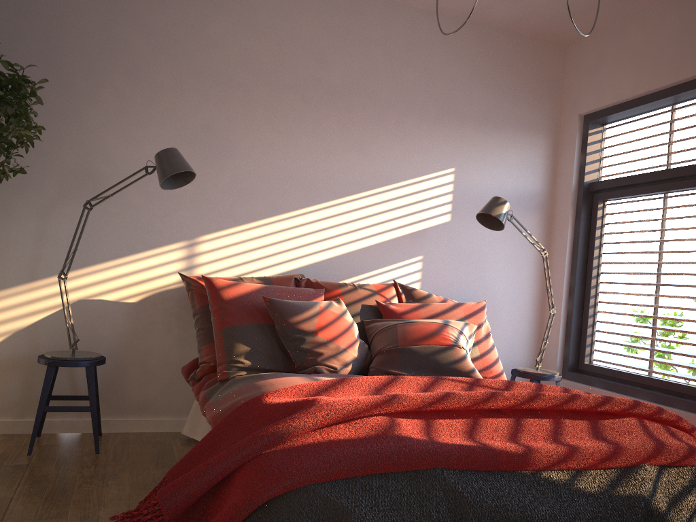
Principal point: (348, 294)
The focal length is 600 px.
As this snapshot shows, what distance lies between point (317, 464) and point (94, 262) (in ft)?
7.75

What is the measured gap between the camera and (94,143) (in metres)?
3.47

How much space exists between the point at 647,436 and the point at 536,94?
10.0 ft

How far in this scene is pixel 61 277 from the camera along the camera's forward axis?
129 inches

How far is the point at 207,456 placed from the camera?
210 cm

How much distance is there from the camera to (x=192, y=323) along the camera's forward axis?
3708 millimetres

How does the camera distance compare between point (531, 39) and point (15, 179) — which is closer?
point (15, 179)

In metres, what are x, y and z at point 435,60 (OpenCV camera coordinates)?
(0.61, -1.62, 4.19)

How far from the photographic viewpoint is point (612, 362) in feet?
13.7

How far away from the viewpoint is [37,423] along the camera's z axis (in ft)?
10.0

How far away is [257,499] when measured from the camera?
5.38 ft

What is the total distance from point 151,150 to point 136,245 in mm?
572

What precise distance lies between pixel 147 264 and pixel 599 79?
3.30m

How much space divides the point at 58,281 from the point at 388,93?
7.91ft

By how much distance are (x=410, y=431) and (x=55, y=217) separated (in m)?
2.54

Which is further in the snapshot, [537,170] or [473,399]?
[537,170]

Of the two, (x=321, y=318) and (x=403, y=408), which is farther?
(x=321, y=318)

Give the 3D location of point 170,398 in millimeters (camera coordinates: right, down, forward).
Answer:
(-1088, 640, 3685)

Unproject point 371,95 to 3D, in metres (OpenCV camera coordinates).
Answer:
(0.16, -1.33, 4.04)

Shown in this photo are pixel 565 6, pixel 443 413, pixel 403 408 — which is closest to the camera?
pixel 403 408

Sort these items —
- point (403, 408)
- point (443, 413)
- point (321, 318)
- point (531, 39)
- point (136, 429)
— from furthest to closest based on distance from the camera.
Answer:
1. point (531, 39)
2. point (136, 429)
3. point (321, 318)
4. point (443, 413)
5. point (403, 408)

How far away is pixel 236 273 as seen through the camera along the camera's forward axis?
3787mm

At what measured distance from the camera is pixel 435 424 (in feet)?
6.69
